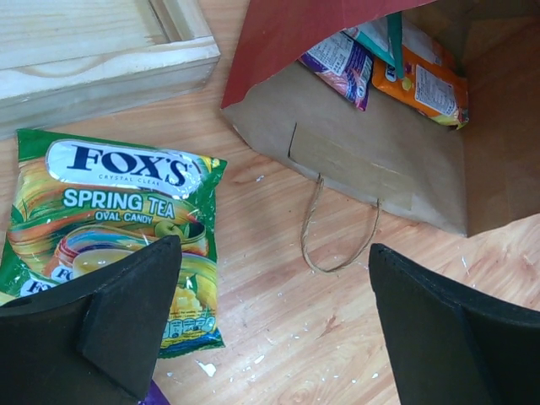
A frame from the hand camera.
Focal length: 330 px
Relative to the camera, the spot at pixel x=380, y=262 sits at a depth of 13 centimetres.
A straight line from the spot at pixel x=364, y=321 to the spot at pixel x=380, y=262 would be 21 centimetres long.
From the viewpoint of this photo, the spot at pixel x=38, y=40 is 23 centimetres away.
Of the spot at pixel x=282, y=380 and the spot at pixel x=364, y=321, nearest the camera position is the spot at pixel x=282, y=380.
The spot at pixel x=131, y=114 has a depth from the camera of 25 centimetres.
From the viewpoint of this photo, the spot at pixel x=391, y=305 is 12 centimetres away.
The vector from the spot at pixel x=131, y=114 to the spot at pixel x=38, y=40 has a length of 8 centimetres.
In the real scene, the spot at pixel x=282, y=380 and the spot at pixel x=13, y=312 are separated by 25 centimetres, point to point.
